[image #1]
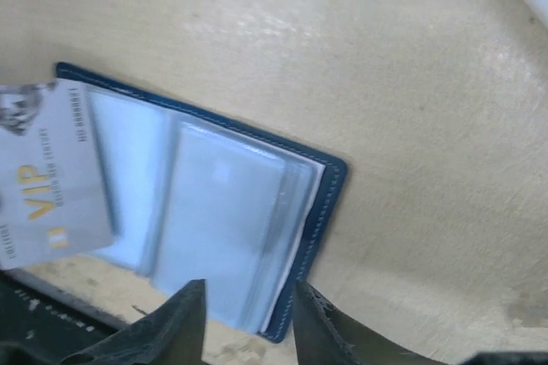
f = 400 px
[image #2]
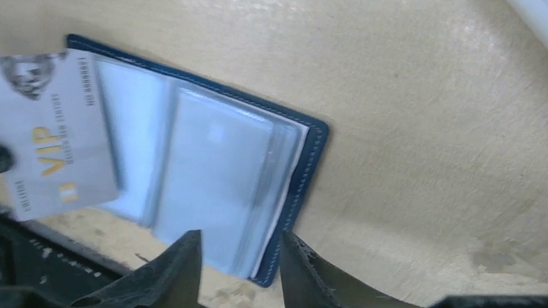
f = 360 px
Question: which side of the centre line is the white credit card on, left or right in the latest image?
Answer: left

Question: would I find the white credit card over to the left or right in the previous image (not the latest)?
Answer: left

